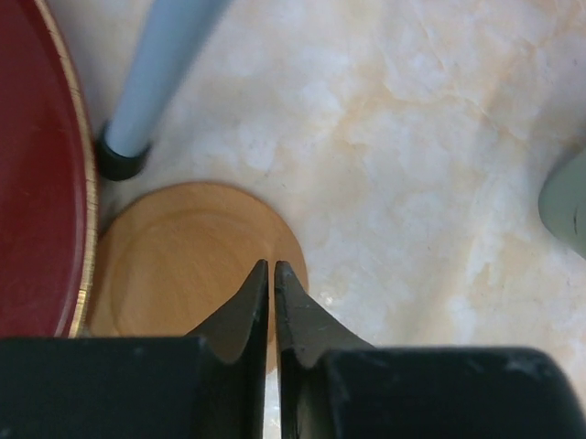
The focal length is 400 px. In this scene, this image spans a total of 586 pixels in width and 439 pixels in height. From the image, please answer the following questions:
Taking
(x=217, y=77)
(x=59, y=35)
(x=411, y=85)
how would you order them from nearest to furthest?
1. (x=59, y=35)
2. (x=217, y=77)
3. (x=411, y=85)

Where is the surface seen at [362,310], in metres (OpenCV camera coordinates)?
(0.031, 0.042, 0.183)

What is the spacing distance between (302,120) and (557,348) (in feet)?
0.581

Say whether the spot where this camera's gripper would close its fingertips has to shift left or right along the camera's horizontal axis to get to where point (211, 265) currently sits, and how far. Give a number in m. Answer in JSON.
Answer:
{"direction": "left", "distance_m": 0.025}

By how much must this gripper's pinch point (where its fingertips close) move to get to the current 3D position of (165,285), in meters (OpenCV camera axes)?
(-0.043, 0.007, 0.007)

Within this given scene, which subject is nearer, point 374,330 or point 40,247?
point 40,247

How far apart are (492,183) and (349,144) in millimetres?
76

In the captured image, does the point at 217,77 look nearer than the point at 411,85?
Yes

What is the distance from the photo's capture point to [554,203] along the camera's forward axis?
18.8 cm

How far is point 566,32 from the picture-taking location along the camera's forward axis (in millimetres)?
204

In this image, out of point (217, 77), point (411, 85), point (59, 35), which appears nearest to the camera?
point (59, 35)

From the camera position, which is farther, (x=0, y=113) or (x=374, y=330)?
(x=374, y=330)

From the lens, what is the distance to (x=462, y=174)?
19.3 centimetres

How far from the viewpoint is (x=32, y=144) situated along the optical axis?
0.469 feet

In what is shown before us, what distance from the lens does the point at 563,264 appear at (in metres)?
0.209

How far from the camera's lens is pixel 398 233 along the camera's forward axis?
0.186m

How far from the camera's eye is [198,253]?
15.8cm

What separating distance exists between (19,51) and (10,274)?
0.083 meters

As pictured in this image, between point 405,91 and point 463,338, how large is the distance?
0.122 meters

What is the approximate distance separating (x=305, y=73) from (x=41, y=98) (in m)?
0.105

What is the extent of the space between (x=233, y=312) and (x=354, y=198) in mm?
101

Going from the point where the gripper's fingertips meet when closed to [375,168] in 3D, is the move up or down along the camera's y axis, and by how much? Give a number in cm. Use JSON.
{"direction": "up", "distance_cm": 4.2}

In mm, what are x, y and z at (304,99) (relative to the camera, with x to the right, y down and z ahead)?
(5, -52, 172)

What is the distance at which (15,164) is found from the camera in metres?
0.142

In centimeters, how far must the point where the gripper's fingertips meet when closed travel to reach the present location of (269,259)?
1.7

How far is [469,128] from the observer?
19.3 centimetres

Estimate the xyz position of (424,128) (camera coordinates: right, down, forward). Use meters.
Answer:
(0.061, -0.042, 0.187)
